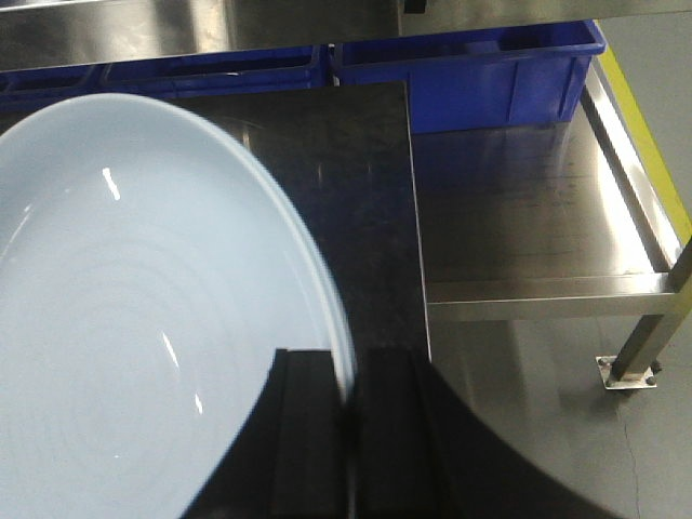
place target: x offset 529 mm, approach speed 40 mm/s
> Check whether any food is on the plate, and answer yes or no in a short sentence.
No, there is no food on the plate.
> How far from the steel worktop at pixel (362, 162) is the pale-blue glossy round plate at pixel (131, 325) in cm? Roughly is fine.
~31 centimeters
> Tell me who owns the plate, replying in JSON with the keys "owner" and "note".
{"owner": null, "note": "The photo can't show who owns the plate."}
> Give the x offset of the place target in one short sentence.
The x offset of the place target is 529 mm.
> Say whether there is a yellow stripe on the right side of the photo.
Yes, a yellow stripe runs along the right side.
